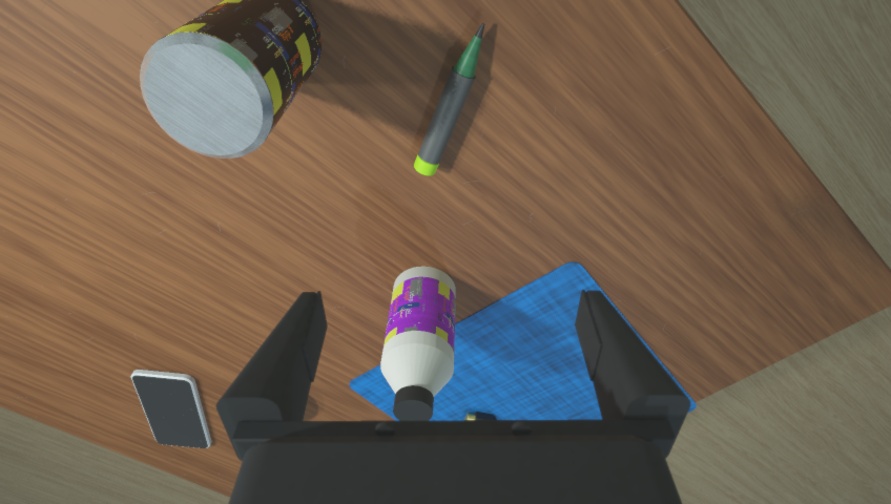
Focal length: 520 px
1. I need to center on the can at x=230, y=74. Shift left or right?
left
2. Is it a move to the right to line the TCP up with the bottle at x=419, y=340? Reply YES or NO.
NO
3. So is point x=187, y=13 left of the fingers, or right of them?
left
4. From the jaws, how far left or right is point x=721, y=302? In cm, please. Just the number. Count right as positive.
26
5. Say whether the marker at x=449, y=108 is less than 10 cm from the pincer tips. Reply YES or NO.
NO
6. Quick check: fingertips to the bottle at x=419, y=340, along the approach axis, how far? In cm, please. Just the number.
15
